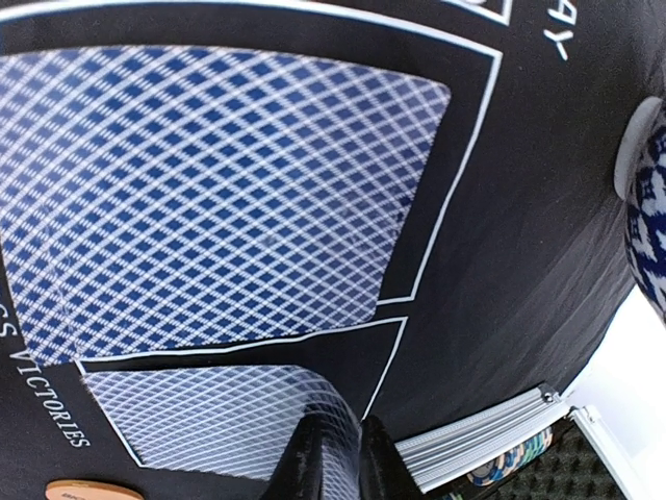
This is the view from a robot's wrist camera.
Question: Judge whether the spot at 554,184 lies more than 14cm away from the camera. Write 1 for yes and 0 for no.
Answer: 0

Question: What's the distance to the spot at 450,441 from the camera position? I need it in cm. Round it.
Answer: 18cm

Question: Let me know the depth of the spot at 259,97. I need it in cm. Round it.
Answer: 5cm

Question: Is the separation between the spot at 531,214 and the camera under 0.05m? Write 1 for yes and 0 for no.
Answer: 0

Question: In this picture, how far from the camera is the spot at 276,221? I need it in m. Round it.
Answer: 0.07m

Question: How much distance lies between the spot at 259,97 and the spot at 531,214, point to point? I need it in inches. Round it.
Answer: 3in

